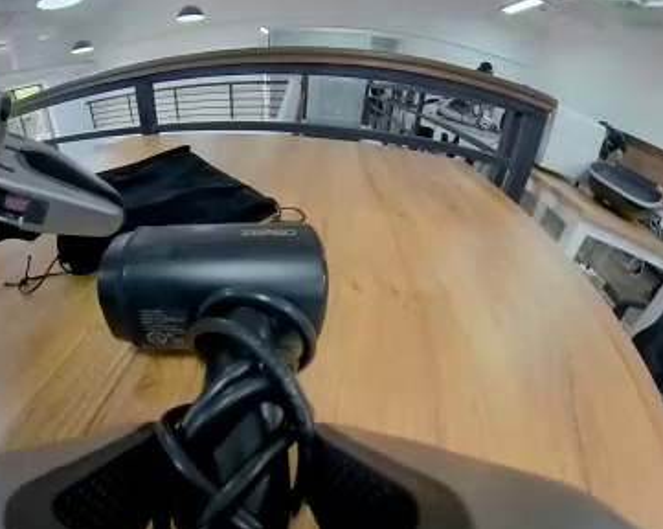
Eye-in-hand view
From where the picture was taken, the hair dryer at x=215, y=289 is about 4 in away.
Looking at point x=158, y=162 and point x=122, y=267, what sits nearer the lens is point x=122, y=267.
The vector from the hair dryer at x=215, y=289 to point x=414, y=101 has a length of 226 in.
